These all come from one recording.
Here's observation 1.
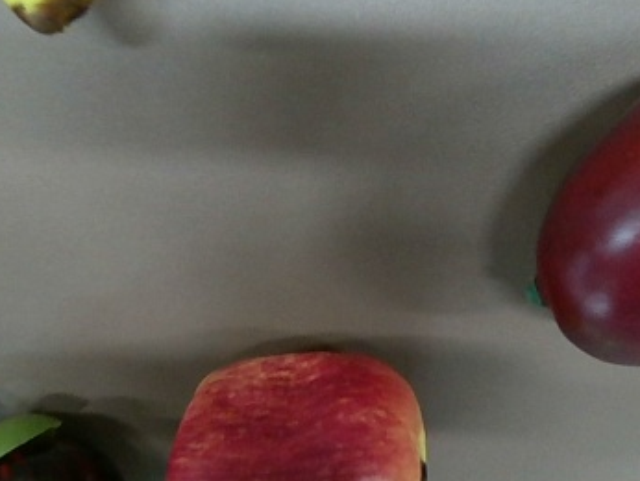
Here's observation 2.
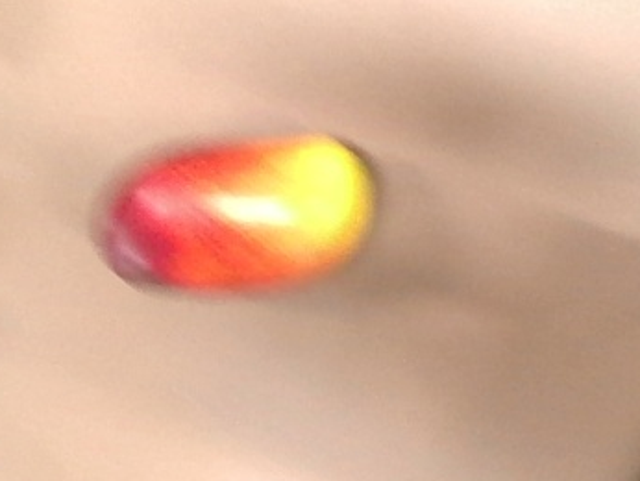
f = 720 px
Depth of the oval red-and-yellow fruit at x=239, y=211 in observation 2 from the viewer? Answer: about 28.6 centimetres
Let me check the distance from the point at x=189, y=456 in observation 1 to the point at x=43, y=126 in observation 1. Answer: about 9.7 centimetres
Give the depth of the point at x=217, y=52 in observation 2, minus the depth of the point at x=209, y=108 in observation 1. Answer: 12.6 centimetres
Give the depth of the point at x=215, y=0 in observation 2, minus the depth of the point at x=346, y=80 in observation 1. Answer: 12.2 centimetres
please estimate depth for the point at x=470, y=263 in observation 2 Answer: about 33.1 centimetres
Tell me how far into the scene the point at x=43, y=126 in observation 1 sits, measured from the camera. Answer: about 19.5 centimetres
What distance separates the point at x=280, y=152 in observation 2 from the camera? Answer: about 29.6 centimetres
